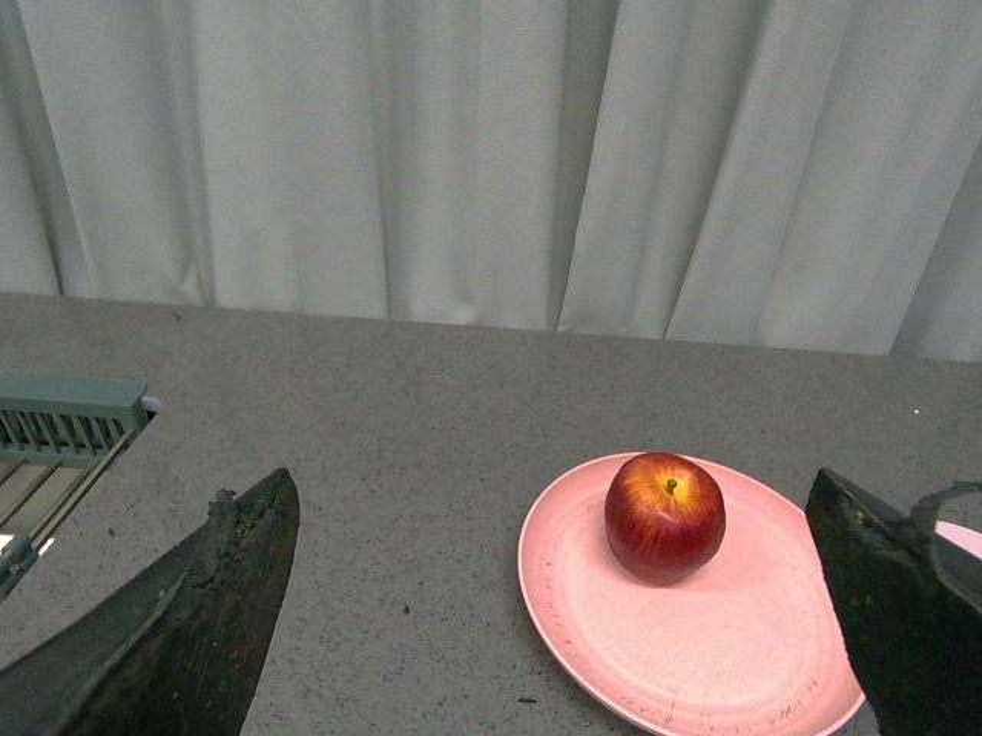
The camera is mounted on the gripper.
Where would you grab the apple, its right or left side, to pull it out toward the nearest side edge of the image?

Right.

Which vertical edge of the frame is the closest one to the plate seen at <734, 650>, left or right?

Right.

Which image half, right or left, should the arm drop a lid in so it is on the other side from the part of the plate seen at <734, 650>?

Left.

